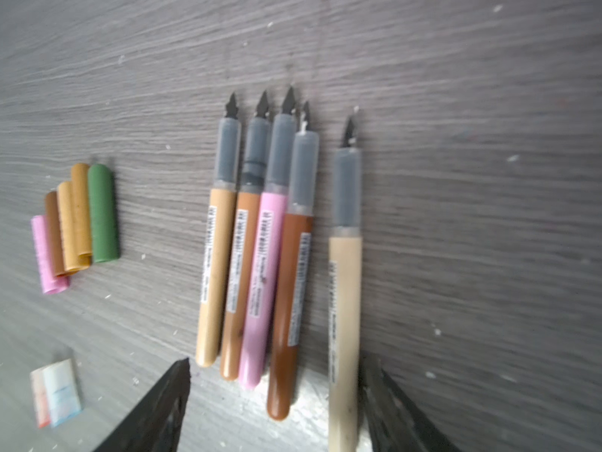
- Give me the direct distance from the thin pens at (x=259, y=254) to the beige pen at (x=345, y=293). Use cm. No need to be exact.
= 4
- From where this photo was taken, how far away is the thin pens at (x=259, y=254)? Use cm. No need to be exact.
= 10
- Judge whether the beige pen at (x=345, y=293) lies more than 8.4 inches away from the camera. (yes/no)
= no
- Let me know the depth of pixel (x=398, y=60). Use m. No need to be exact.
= 0.10
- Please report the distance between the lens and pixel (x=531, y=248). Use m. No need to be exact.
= 0.09
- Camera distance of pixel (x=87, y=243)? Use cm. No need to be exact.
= 15
